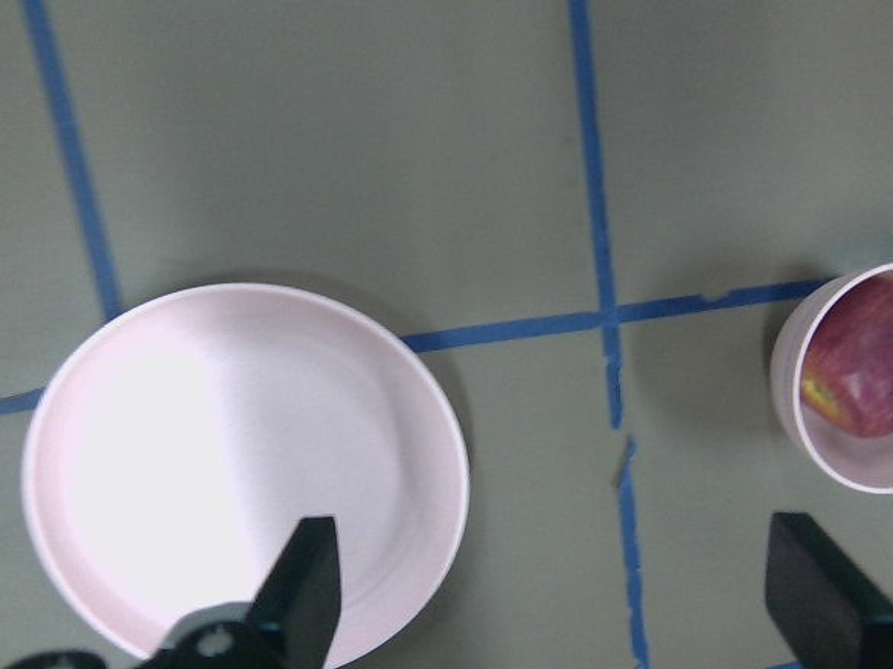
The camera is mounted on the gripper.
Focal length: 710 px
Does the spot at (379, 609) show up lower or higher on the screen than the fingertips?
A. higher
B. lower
B.
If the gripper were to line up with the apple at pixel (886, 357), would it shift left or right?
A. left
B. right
B.
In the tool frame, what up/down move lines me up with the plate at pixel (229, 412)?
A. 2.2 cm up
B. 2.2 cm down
B.
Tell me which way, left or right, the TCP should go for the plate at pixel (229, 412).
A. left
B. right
A.
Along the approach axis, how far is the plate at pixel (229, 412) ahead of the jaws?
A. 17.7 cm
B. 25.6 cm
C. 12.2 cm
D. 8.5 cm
A.
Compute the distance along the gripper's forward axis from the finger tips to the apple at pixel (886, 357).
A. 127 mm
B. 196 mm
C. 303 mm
B.
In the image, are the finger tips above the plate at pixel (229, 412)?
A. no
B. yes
A.
